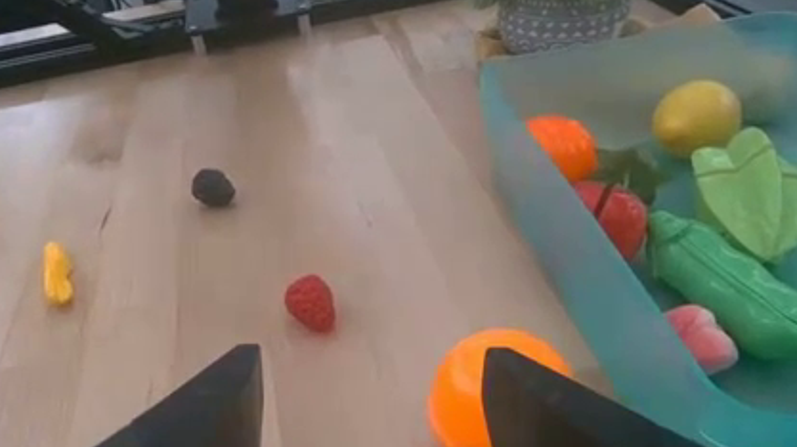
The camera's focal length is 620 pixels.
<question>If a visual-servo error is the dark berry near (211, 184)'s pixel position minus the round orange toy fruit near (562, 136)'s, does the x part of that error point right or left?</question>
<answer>left</answer>
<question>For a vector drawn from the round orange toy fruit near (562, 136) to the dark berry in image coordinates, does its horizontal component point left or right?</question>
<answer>left</answer>
